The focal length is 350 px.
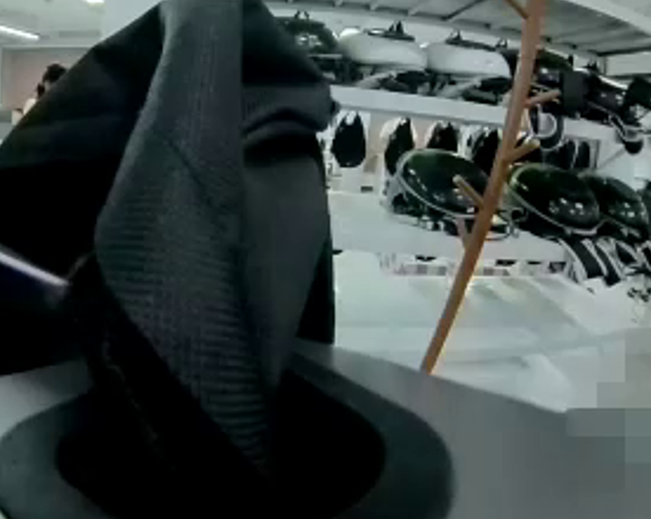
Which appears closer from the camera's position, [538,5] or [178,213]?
[178,213]

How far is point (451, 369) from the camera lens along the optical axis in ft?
4.43

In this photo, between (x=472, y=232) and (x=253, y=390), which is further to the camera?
(x=472, y=232)

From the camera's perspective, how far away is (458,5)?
120.8cm

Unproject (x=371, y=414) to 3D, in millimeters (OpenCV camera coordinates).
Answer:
(11, 34, 80)

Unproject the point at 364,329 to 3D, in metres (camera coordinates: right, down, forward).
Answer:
(0.148, 0.262, 1.401)

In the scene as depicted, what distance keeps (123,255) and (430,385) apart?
0.255ft

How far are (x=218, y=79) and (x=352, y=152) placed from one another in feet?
5.11

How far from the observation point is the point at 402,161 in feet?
4.61

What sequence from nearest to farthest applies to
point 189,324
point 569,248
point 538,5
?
point 189,324
point 538,5
point 569,248

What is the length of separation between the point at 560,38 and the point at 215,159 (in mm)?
2085

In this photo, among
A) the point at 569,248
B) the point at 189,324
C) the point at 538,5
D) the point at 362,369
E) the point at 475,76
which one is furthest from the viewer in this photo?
the point at 569,248

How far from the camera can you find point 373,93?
934 mm

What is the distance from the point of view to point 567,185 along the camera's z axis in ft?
4.29

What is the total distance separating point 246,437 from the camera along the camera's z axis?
76mm

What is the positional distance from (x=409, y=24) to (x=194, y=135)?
1753 mm

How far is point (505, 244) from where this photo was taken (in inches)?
47.96

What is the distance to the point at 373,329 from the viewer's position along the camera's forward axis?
4.647 ft

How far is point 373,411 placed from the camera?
3.18 inches

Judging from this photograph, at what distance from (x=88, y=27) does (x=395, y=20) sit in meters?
3.30

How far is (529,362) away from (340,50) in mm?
1348

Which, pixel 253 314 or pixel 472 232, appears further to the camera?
pixel 472 232

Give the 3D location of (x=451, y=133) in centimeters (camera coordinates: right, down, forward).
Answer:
(61.7, -56.6, 162.6)
